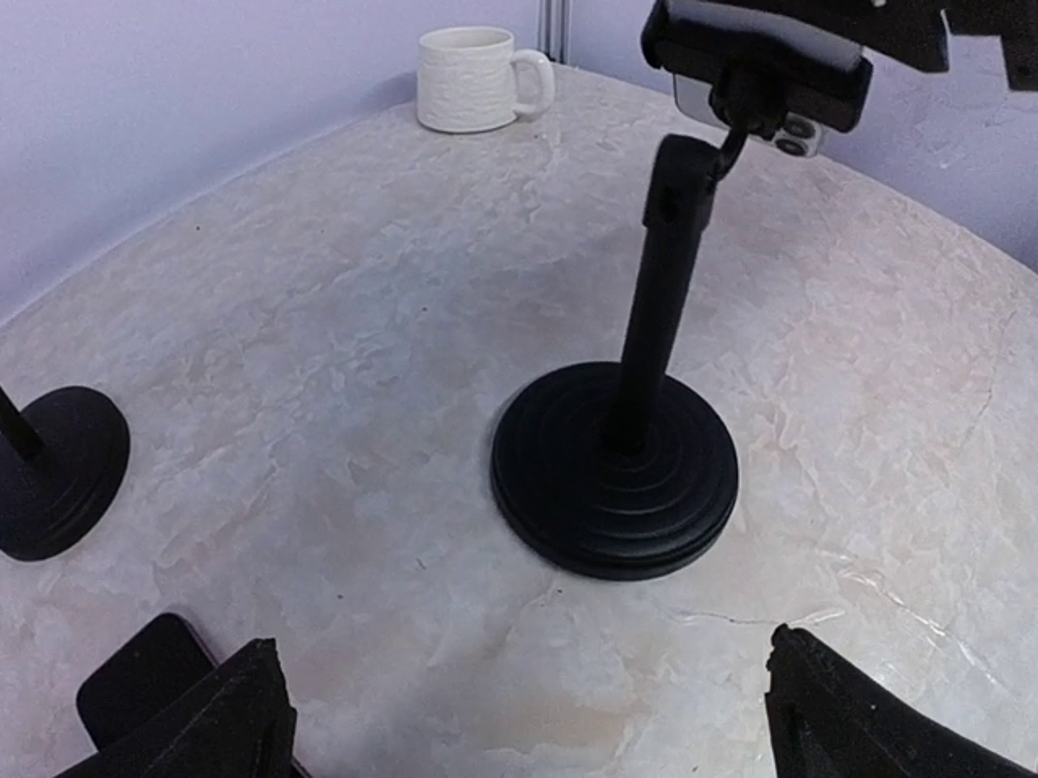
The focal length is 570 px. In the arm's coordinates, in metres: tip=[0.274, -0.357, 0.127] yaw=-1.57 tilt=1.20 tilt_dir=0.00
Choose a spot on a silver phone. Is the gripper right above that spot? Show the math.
Silver phone: pixel (802, 138)
Spot straight below the gripper: (523, 748)
Gap right in the image ≈ 0.079 m
Gap up in the image ≈ 0.117 m
Image right, in the arm's axes = (cos(yaw), sin(yaw)) = (cos(-1.57), sin(-1.57)) = (0.001, -1.000)
Image up, in the arm's axes = (-sin(yaw), cos(yaw)) = (1.000, 0.001)
Move = gap right × image right + gap up × image up = 0.079 × (0.001, -1.000) + 0.117 × (1.000, 0.001) = (0.117, -0.079) m
Target = tip + move = (0.274, -0.357) + (0.117, -0.079) = (0.391, -0.436) m
Distance to move = √(0.117² + (-0.079)²) = 0.141 m
Lined up (within 0.02 m)? 0.141 ≥ 0.02, so no
